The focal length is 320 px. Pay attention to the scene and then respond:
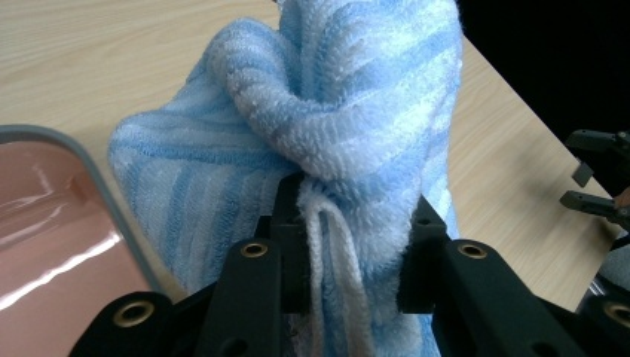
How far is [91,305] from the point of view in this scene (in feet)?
0.737

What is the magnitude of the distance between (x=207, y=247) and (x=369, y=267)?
54mm

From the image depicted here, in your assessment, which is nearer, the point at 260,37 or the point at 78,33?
the point at 260,37

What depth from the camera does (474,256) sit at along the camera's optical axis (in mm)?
71

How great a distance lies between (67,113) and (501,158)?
1.600ft

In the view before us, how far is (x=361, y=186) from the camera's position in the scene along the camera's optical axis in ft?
0.250

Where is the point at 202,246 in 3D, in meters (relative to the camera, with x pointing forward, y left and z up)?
(0.104, 0.036, -0.022)

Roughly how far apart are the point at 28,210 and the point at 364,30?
268 millimetres

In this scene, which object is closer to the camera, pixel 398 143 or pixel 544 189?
pixel 398 143

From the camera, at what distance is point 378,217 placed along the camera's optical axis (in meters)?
0.077

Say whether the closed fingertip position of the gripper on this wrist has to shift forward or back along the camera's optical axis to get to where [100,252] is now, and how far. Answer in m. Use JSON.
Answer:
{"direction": "forward", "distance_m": 0.127}

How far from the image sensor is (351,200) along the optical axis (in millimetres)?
78

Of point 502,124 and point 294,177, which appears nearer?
point 294,177

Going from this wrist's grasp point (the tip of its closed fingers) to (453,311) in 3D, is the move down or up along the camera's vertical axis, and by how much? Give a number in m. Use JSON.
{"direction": "down", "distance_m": 0.022}

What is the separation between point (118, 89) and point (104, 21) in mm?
85

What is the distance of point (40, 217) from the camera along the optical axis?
0.233 m

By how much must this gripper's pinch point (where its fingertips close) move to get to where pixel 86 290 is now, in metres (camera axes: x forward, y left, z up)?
(0.115, 0.172, -0.074)

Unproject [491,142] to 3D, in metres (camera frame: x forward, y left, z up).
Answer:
(0.434, -0.241, 0.049)

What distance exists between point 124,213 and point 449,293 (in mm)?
261

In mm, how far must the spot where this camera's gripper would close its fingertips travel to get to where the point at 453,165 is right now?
324

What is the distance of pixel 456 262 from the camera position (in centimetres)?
6.9

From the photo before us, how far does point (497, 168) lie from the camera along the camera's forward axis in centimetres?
41.5

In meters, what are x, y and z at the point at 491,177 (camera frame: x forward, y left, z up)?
(0.405, -0.225, 0.000)

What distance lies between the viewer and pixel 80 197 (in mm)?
241

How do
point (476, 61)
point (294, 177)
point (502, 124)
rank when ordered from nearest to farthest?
1. point (294, 177)
2. point (502, 124)
3. point (476, 61)

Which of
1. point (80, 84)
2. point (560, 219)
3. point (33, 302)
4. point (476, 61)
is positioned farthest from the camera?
point (476, 61)
